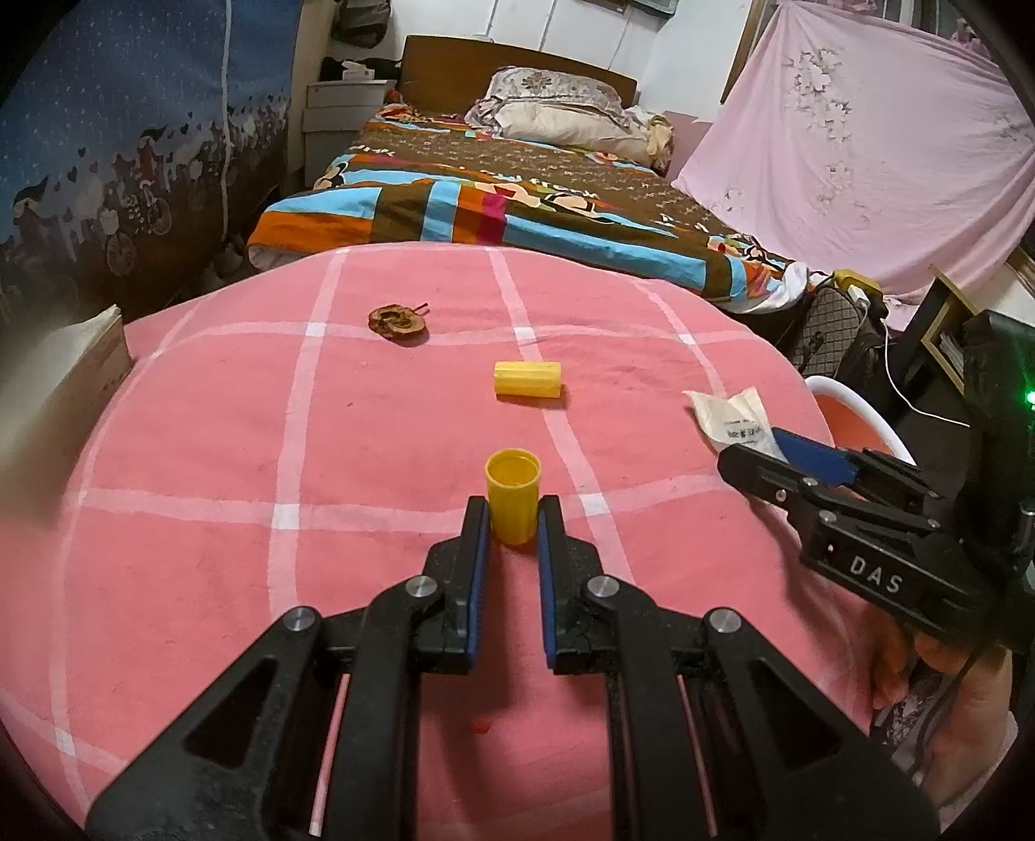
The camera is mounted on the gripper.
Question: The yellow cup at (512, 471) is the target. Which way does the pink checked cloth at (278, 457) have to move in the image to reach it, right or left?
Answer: right

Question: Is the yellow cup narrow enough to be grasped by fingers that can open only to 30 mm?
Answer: yes

